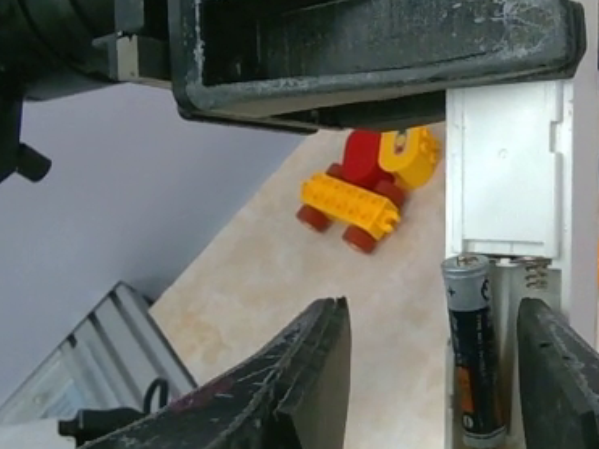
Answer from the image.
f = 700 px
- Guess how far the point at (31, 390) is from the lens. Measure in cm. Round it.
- I'd say 78 cm.
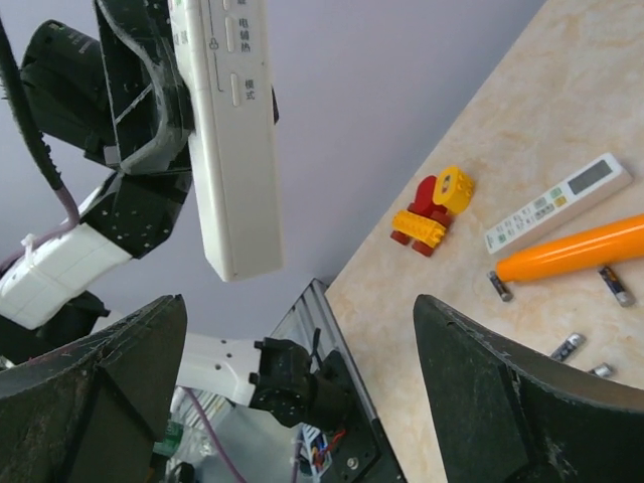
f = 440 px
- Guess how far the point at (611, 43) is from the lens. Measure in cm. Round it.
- I'd say 52 cm.
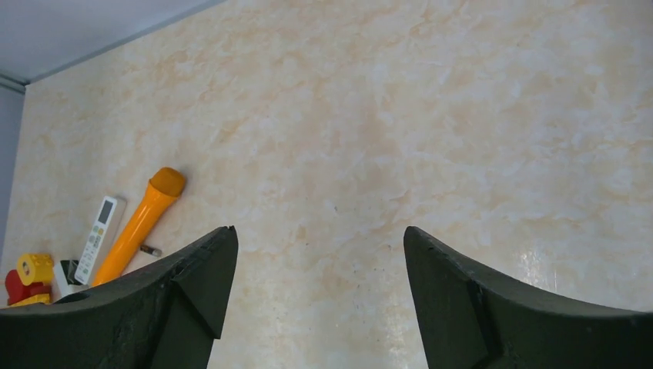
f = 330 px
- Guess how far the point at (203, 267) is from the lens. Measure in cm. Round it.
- I'd say 11 cm.
